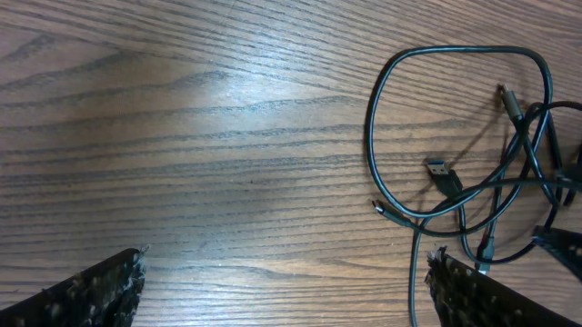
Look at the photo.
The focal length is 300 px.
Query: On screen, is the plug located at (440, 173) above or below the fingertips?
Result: above
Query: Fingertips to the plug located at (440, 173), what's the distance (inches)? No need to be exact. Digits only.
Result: 7
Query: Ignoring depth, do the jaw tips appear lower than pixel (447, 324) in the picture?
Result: no
